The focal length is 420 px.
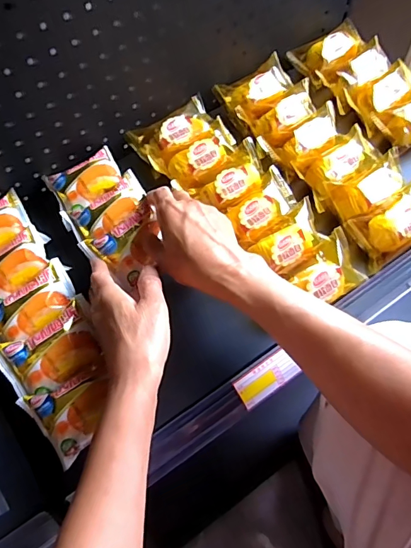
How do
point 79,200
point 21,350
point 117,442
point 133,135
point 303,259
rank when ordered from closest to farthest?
point 117,442
point 21,350
point 303,259
point 79,200
point 133,135

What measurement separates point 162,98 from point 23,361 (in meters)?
0.378

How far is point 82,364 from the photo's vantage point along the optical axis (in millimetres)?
422

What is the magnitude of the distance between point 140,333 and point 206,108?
1.287ft

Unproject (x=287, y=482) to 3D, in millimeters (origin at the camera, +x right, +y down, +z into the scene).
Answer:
(147, 374, 705)

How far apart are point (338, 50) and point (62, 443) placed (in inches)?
24.58

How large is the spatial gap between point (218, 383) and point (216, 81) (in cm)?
42.0

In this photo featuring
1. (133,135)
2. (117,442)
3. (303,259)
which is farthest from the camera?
(133,135)

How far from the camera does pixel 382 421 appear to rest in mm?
319

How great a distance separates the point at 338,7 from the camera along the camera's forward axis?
25.24 inches

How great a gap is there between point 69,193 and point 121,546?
394mm

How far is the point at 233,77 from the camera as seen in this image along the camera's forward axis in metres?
0.625

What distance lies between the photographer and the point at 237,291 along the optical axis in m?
0.365

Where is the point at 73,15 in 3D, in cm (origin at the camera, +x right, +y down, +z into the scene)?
(-12.9, -25.1, 44.2)

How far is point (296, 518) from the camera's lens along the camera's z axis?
2.272 feet

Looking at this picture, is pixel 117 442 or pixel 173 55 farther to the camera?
pixel 173 55

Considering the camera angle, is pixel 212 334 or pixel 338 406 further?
pixel 212 334

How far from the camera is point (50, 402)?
0.386 m

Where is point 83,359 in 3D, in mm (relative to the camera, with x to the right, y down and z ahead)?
(-126, 89, 423)

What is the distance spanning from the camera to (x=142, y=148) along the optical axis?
58.1 centimetres

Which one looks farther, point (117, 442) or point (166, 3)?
point (166, 3)

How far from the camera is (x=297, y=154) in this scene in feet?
1.784

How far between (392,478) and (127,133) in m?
0.510
